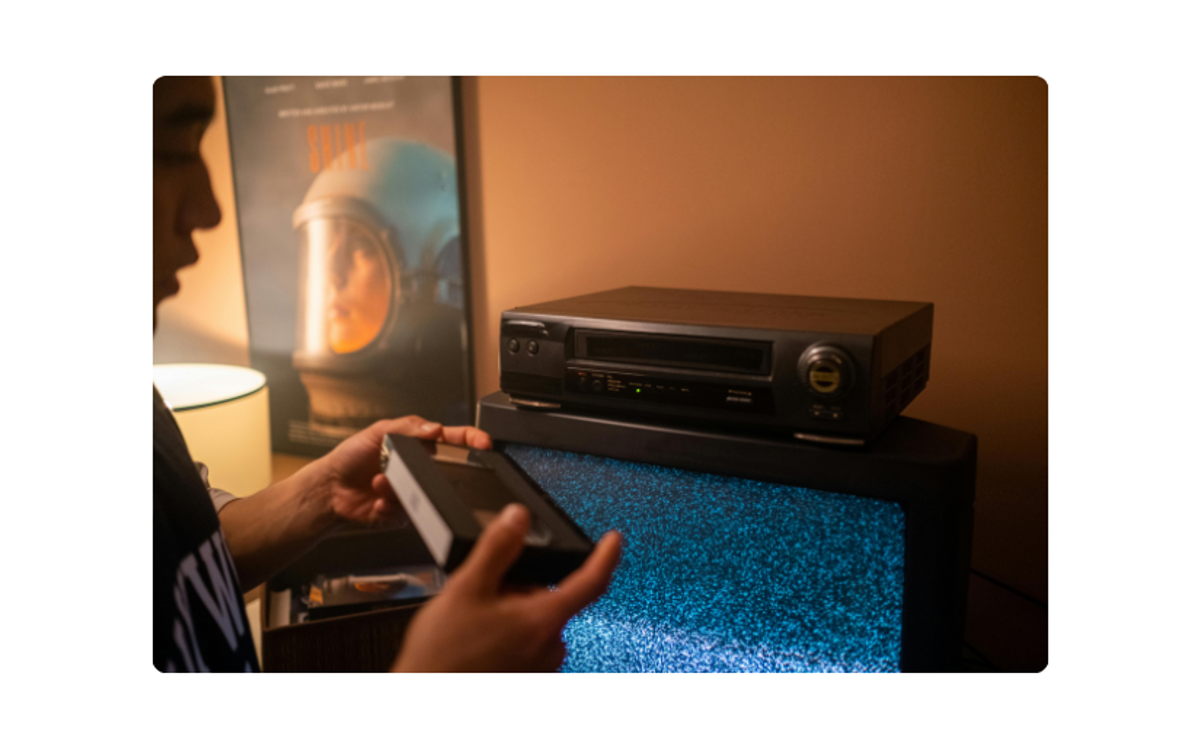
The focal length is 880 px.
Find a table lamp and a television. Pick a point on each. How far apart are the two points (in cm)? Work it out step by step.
Table lamp: pixel (222, 421), depth ≈ 127.5 cm
Television: pixel (757, 542), depth ≈ 82.2 cm
Gap across the image ≈ 69.8 cm
Depth gap = 127.5 − 82.2 = 45.3 cm
Total distance = √(gap across the image² + depth gap²) = √(69.8² + 45.3²) = 83.2 cm
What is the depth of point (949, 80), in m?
1.018
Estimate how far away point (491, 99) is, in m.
1.276
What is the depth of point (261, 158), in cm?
146.2
